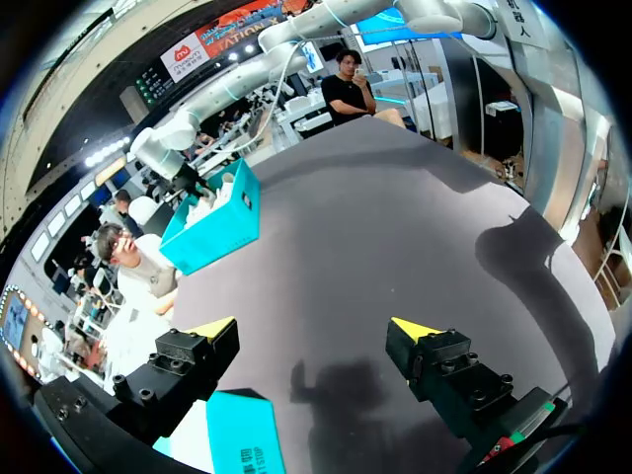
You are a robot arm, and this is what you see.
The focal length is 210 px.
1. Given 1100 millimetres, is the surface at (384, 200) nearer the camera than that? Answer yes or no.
Yes
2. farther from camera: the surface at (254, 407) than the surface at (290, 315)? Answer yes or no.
No
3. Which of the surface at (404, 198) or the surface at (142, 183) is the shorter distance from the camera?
The surface at (404, 198)
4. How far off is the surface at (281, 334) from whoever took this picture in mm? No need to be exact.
340 millimetres
